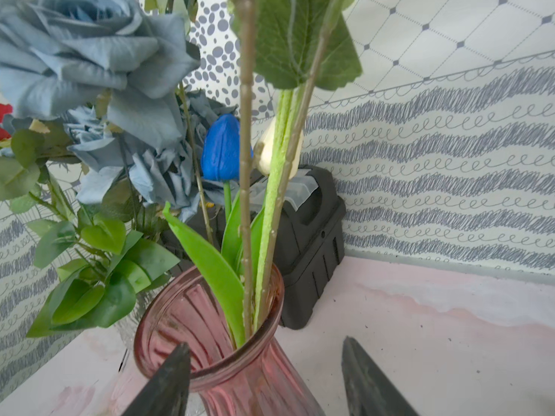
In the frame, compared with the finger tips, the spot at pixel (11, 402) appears lower.
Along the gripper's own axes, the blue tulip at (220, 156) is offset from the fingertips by 3 cm left, 4 cm up and 10 cm forward.
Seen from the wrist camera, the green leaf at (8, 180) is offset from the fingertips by 23 cm left.
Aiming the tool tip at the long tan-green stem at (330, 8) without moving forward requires 3 cm right and 11 cm up.
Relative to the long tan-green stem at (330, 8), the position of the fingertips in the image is lower.
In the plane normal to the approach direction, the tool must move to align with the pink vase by 0 cm left and 9 cm down.
